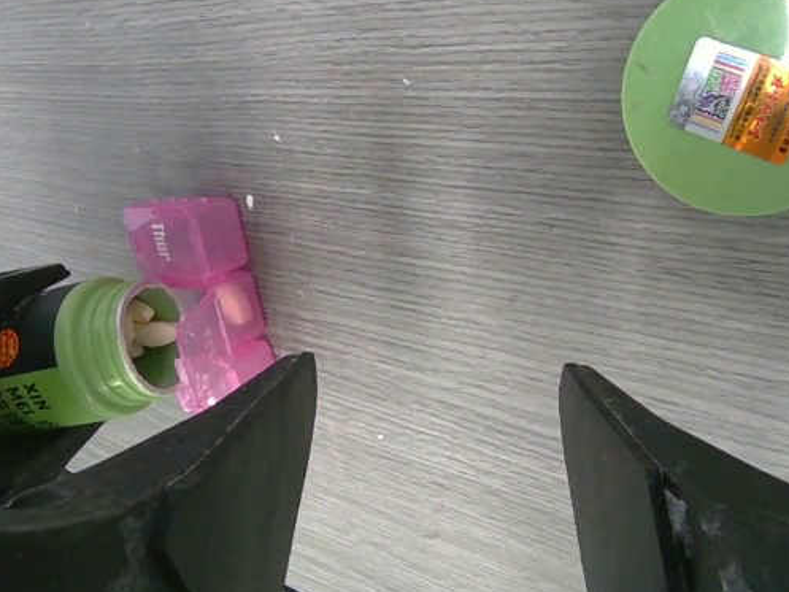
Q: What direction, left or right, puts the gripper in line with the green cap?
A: Right
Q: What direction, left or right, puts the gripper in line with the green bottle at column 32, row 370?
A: Left
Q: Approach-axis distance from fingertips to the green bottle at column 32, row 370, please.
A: 3.8 centimetres
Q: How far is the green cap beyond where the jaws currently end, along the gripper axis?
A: 3.4 centimetres
